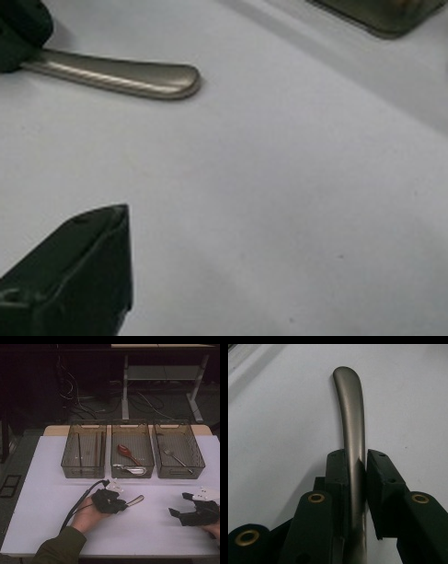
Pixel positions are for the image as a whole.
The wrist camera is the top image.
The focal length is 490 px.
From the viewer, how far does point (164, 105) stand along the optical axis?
7.59 inches

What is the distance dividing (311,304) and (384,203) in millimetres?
43

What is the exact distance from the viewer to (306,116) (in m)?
0.181

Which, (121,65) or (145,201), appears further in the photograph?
(121,65)

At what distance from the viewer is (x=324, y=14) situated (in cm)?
22.5

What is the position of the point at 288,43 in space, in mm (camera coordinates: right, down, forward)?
(29, -54, 212)

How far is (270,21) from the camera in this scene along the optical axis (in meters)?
0.225

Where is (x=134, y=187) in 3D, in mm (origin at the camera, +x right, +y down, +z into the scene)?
(-29, 7, 166)

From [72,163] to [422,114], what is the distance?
0.128 meters

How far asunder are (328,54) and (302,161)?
0.203ft

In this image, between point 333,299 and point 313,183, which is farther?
point 313,183

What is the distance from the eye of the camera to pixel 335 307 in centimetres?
13.0

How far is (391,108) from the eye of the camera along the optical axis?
180 mm

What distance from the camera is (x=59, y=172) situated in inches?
6.85

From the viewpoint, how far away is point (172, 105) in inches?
7.57

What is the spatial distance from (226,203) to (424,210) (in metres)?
0.063

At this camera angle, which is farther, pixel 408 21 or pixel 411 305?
pixel 408 21
